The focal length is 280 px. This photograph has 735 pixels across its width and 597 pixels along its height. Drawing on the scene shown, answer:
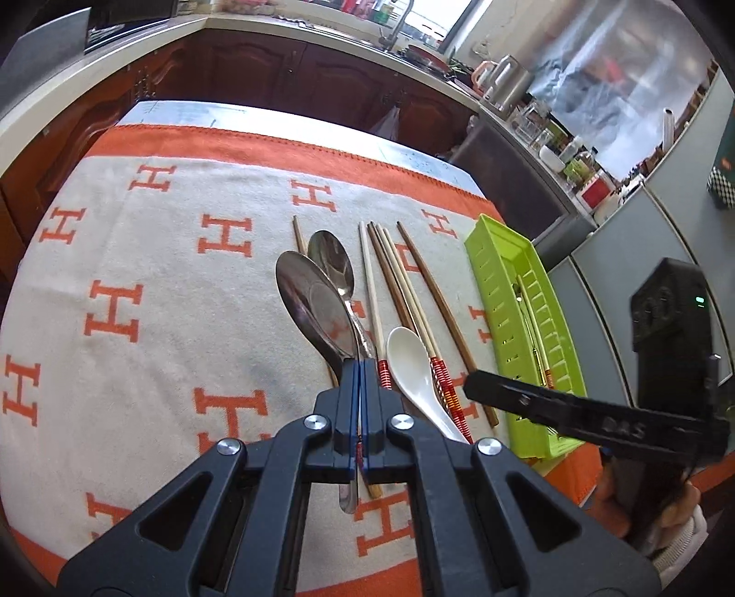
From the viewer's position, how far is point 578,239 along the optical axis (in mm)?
679

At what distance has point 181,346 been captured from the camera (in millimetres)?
154

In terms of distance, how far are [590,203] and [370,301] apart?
957 millimetres

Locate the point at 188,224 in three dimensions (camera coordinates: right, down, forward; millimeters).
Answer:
(-145, -54, 203)

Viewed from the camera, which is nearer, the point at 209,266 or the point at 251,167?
the point at 209,266

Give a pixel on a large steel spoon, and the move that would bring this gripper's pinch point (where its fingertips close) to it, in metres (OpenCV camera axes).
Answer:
(315,305), offset (-0.021, -0.027, 0.001)

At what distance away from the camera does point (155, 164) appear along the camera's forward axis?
0.219 m

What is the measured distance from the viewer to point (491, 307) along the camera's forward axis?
291 millimetres

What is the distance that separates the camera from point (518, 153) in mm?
790

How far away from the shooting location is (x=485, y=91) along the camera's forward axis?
0.993 meters

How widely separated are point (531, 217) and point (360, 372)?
88.9 centimetres

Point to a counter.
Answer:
[229, 24]

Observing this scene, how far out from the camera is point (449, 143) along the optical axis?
107.9 cm

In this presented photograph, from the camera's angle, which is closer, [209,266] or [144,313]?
[144,313]

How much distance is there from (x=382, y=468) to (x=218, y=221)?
8.91 inches

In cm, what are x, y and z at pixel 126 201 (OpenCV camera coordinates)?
(-21.4, -7.9, 18.3)

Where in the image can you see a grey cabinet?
(620, 257)

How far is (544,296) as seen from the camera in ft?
1.085

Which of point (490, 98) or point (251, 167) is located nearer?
point (251, 167)

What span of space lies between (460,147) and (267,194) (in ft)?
3.508
